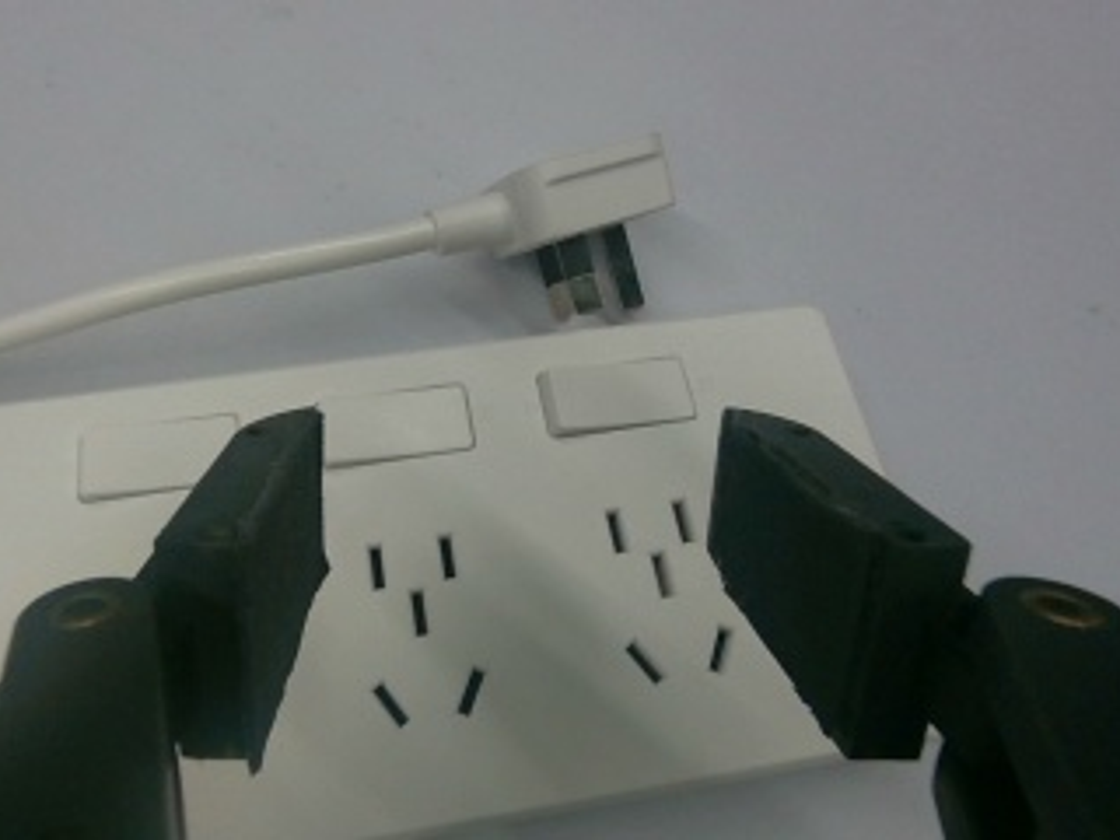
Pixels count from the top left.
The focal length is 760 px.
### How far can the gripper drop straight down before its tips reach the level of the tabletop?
Approx. 0.054 meters

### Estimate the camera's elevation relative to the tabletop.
Approx. 0.160 meters

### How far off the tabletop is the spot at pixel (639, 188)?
Approx. 0.032 meters

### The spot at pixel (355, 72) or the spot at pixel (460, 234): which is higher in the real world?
The spot at pixel (460, 234)

